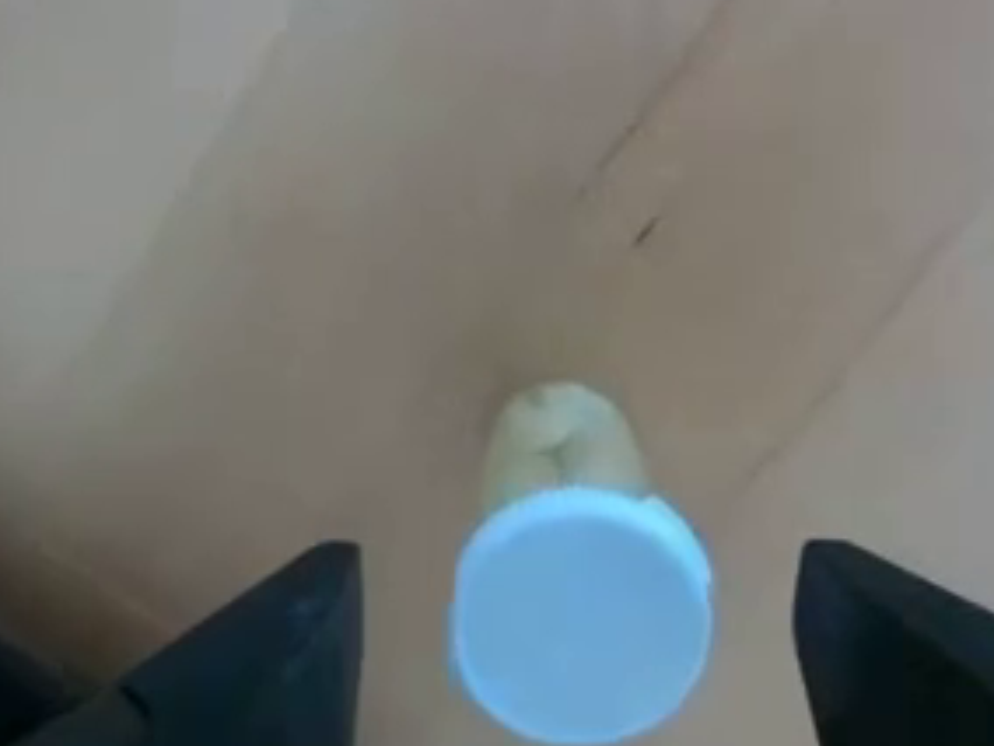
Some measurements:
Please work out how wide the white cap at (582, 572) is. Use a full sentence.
The breadth of the white cap at (582, 572) is about 2.4 centimeters.
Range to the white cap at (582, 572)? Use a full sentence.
The photo places the white cap at (582, 572) at a depth of 10.6 centimeters.
